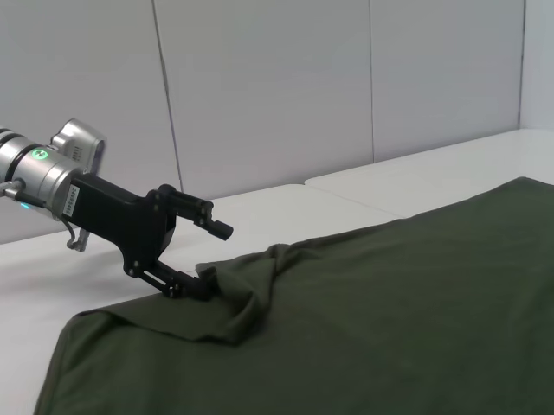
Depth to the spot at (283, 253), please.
about 55.8 centimetres
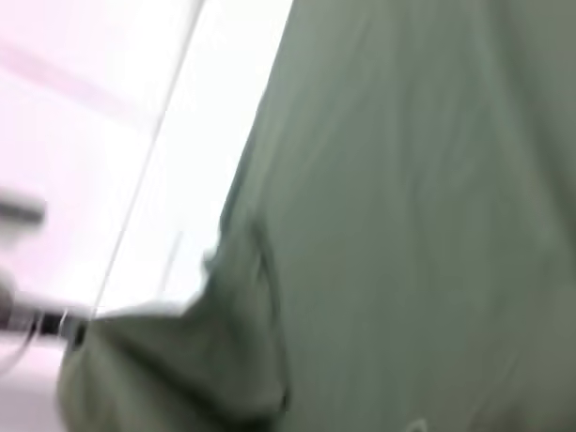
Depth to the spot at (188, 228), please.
about 69.3 centimetres
